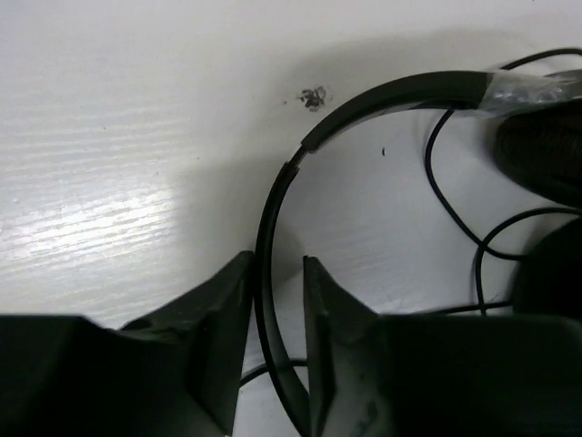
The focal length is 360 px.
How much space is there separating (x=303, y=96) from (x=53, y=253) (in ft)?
0.388

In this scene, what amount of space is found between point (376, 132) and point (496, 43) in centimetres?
6.8

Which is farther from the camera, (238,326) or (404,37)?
(404,37)

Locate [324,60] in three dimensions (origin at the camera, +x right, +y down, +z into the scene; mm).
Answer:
(14, -66, 146)

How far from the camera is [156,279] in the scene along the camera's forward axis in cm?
14.8

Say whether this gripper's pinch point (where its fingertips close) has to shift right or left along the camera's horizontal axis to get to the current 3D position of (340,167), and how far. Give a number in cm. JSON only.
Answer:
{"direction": "right", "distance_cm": 2.7}

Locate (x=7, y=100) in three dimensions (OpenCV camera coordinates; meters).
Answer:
(-0.104, -0.045, 0.130)

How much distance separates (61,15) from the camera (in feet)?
0.423

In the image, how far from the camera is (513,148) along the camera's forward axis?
143 millimetres

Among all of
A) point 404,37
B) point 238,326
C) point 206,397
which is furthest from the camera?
point 404,37

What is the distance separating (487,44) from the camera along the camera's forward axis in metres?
0.156

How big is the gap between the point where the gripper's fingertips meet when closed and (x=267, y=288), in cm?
1.2

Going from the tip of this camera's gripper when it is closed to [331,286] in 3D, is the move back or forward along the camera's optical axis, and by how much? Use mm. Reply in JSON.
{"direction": "back", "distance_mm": 45}

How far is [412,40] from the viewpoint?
5.92 inches

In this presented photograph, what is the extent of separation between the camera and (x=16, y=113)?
131 millimetres

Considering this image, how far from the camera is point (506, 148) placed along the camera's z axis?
147mm

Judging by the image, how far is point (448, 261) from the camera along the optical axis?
0.551 feet

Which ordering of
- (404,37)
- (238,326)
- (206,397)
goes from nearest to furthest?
(206,397)
(238,326)
(404,37)

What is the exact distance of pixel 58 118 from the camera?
133 millimetres

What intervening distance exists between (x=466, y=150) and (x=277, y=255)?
9.8 cm

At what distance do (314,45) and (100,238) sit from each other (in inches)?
4.58

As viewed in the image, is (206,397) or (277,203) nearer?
(206,397)

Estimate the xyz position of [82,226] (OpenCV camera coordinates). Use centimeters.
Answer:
(-8.3, 0.2, 14.0)

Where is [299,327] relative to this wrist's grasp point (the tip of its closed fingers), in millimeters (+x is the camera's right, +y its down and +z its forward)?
(10, 31, 11)

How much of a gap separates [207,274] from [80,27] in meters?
0.105

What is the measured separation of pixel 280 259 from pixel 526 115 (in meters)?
0.112
